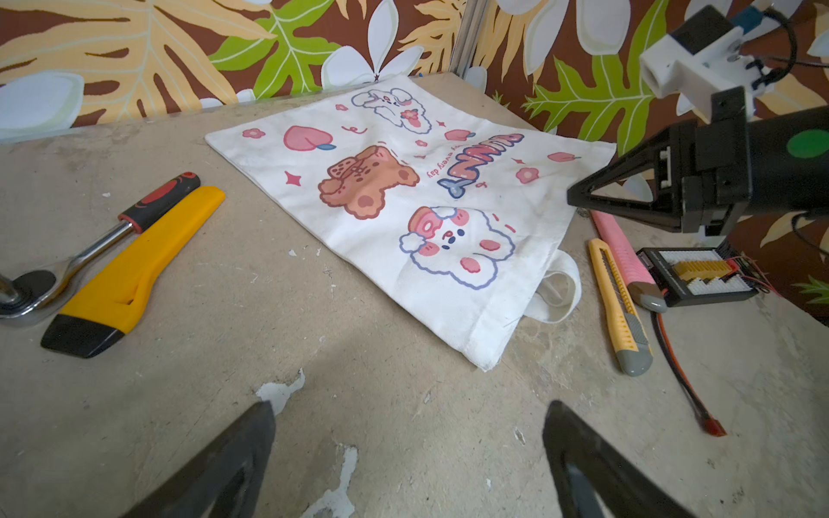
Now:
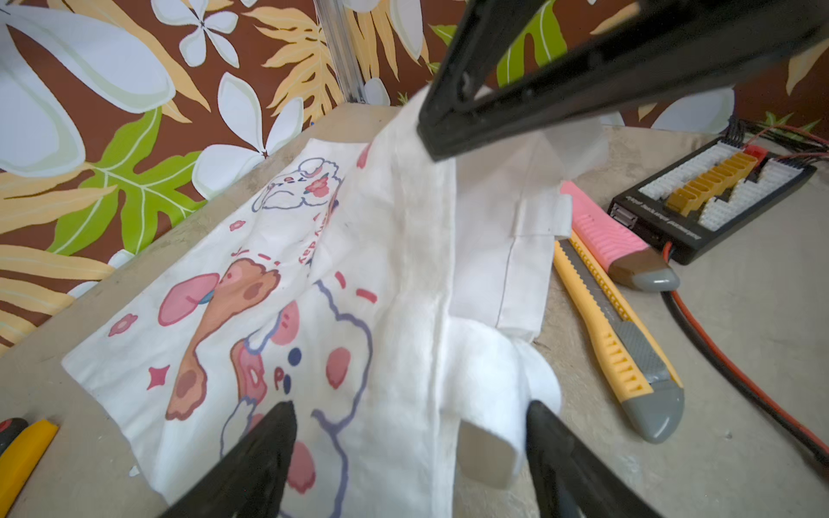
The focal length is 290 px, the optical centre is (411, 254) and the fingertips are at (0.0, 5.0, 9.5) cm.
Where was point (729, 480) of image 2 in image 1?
[657, 408]
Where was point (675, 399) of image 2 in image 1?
[647, 360]
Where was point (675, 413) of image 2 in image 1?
[645, 366]
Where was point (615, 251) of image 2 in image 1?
[635, 277]
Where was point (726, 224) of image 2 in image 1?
[701, 295]
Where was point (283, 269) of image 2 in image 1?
[416, 171]
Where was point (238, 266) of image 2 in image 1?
[383, 151]
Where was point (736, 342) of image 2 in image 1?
[682, 355]
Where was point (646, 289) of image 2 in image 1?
[644, 306]
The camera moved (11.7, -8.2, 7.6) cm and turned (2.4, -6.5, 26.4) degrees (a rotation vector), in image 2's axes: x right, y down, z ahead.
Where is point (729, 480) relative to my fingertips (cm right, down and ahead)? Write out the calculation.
In image 1: (657, 408)
Lens distortion: small
Corrected for the turn = (657, 408) rotated by (-2.4, 6.5, -26.4) degrees = (779, 291)
Shift in y = 291 − 480 = -189 px
Pixels from centre = 291 − 254 = 37 px
Depth = (focal length × move down − pixels from centre × move ahead) ÷ shift = (290 × (-8.2) − 37 × 7.6) ÷ (-189) = (-2378 − 281.2) ÷ (-189) = -2659.2 ÷ (-189) = 14.1 cm
Right of the camera ≈ 15.5 cm
Down from the camera ≈ 10.3 cm
Offset = (right, down, depth) − fingertips = (15.5, 10.3, 14.1) − (0.0, 5.0, 9.5) = (15.5, 5.3, 4.6) cm
Between the fingers? no
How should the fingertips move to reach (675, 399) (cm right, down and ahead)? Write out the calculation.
In image 1: (647, 360)
Lens distortion: small
Corrected for the turn = (647, 360) rotated by (-2.4, 6.5, -26.4) degrees = (739, 247)
Shift in y = 247 − 399 = -152 px
Pixels from centre = 247 − 254 = -7 px
Depth = (focal length × move down − pixels from centre × move ahead) ÷ shift = (290 × (-8.2) − (-7) × 7.6) ÷ (-152) = (-2378 − (-53.2)) ÷ (-152) = -2324.8 ÷ (-152) = 15.3 cm
Right of the camera ≈ 13.9 cm
Down from the camera ≈ 7.2 cm
Offset = (right, down, depth) − fingertips = (13.9, 7.2, 15.3) − (0.0, 5.0, 9.5) = (13.9, 2.2, 5.8) cm
Between the fingers? no
